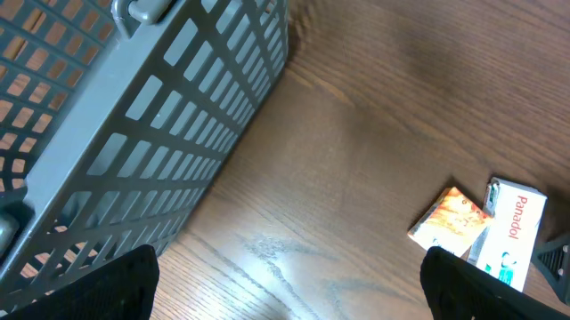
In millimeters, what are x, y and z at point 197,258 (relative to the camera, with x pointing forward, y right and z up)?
(382, -119, -130)

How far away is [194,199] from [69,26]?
24.6 cm

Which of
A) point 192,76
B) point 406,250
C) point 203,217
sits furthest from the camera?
point 203,217

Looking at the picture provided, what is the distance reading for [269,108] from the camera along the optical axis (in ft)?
1.294

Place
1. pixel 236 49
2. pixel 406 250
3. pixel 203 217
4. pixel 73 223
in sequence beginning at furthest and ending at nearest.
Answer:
1. pixel 203 217
2. pixel 406 250
3. pixel 236 49
4. pixel 73 223

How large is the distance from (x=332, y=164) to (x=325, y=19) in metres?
0.204

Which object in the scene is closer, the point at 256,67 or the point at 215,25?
the point at 215,25

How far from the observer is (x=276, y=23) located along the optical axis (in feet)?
0.868

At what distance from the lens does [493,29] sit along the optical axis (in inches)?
14.42

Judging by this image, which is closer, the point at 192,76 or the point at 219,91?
the point at 192,76

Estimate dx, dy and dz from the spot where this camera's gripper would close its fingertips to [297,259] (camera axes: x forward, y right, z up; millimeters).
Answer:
(269, 13, -91)

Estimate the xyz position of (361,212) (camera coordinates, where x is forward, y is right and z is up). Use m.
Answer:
(0.360, 0.092, -0.065)

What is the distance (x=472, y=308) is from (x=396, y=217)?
0.298m

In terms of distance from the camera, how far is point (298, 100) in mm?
390

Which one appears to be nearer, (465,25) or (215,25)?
(215,25)

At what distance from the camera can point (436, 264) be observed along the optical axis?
0.086 metres

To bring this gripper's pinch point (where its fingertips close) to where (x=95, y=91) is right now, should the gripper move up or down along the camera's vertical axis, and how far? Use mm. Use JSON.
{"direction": "up", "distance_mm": 62}

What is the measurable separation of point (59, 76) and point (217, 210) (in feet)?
0.836

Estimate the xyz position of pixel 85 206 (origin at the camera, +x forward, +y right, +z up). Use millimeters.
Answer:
(159, -112, -26)

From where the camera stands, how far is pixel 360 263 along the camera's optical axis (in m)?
0.353

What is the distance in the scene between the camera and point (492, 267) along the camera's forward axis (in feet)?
1.072

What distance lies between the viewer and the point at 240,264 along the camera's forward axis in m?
0.373

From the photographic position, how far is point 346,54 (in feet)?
1.275

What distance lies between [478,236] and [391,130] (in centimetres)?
15.8

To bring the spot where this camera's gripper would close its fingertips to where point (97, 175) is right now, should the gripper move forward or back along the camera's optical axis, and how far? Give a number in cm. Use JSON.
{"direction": "forward", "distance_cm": 6.0}

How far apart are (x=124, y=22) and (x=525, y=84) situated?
1.421 ft

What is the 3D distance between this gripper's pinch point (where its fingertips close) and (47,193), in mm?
103
